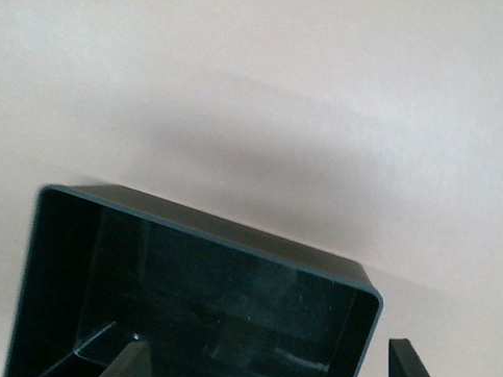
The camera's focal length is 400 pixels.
1. tool tip to the box near x=202, y=302, distance please
In centimeters, please. Digits only.
30
